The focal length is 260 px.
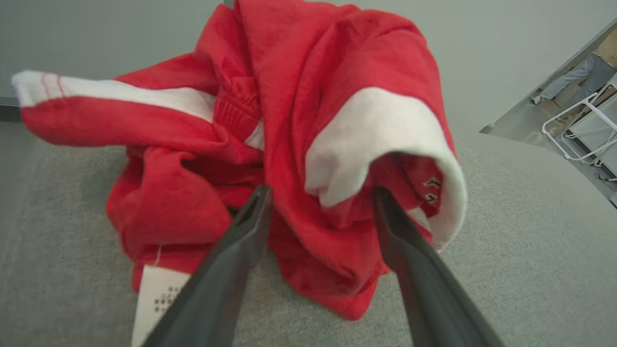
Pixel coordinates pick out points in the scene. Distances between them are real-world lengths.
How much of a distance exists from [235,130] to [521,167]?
1.394 ft

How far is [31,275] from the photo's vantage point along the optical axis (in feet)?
0.405

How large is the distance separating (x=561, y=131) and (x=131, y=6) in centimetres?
361.4

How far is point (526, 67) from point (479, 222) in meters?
0.800

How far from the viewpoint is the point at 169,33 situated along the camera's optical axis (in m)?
0.429

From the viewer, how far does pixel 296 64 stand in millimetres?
115

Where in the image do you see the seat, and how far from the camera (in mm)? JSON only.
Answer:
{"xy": [526, 255], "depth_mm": 248}

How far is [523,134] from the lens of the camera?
2.031 m

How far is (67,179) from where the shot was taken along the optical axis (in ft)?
0.513

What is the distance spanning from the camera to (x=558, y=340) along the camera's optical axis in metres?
0.195

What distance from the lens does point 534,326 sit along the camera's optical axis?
0.194 metres

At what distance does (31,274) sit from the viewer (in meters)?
0.124

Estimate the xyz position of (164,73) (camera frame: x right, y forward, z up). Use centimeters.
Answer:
(-7.9, 13.8, 5.5)

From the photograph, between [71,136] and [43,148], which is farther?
[43,148]

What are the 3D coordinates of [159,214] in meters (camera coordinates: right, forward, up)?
(-0.055, 0.095, -0.015)

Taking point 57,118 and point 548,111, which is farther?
point 548,111

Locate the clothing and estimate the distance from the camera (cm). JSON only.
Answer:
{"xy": [292, 141], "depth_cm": 11.0}

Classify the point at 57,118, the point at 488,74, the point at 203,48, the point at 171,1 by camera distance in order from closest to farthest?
the point at 57,118 → the point at 203,48 → the point at 171,1 → the point at 488,74

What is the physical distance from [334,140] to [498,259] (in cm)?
23.2
